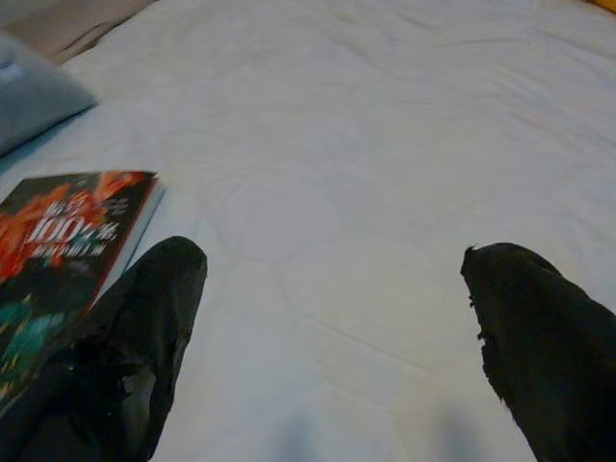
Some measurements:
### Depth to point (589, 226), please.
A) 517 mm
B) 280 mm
B) 280 mm

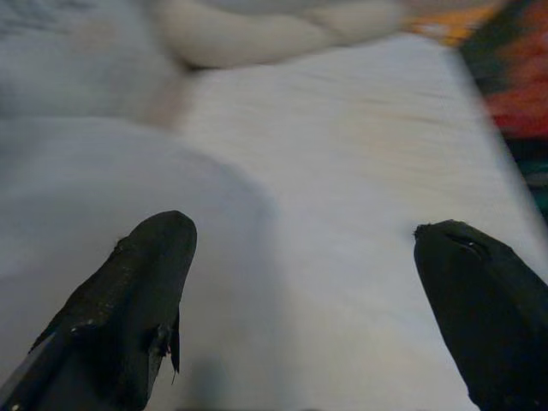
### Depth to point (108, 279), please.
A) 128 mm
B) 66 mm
B) 66 mm

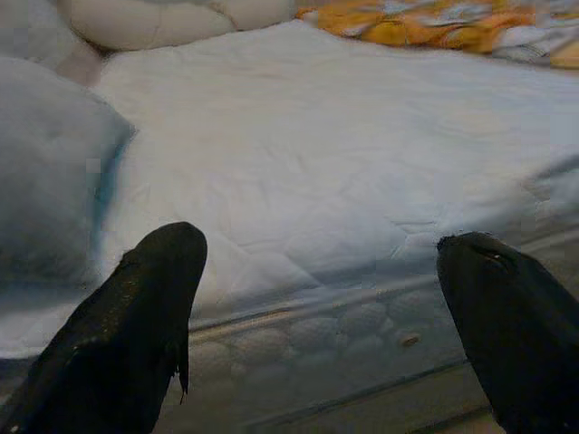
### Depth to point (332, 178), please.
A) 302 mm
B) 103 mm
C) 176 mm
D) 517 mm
D) 517 mm

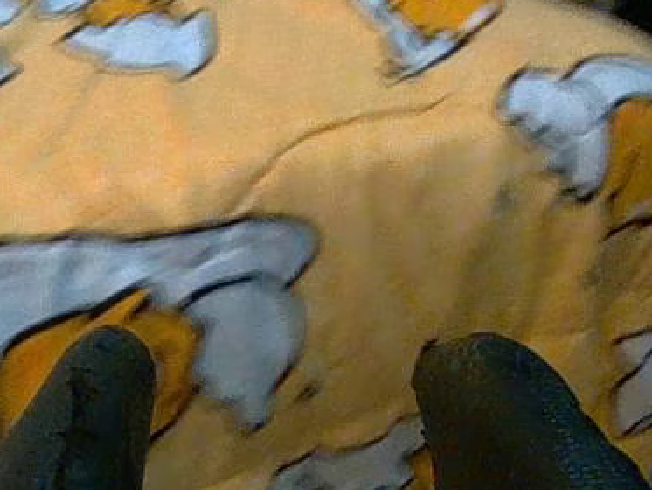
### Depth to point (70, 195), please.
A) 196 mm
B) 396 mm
B) 396 mm

